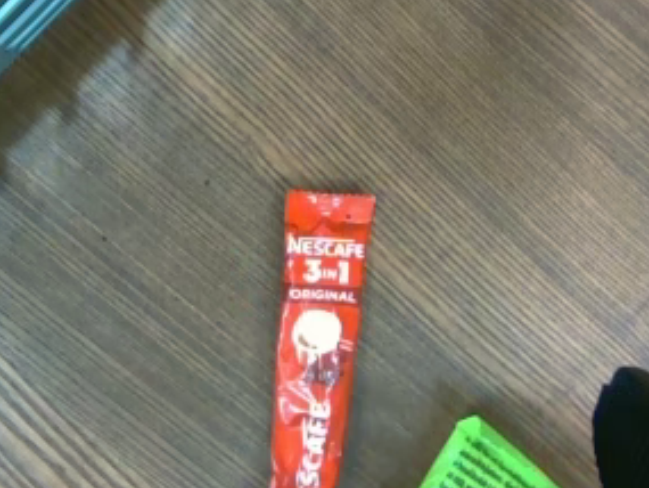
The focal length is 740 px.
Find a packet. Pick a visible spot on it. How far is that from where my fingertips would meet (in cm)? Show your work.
Where the fingertips would meet: at (225, 412), depth ~ 9.5 cm
Packet: at (329, 217), depth ~ 28.6 cm
Forward = object depth - fingertip depth = 28.6 - 9.5 = 19.1 cm
Right of the fingertips ~ 3.8 cm
Down from the fingertips ~ -0.8 cm
Straight-line distance = sqrt(forward**2 + right**2 + down**2) = sqrt(19.1**2 + 3.8**2 + (-0.8)**2) = 19.5 cm
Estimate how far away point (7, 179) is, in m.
0.287
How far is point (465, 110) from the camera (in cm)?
29.5
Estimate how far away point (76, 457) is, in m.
0.289
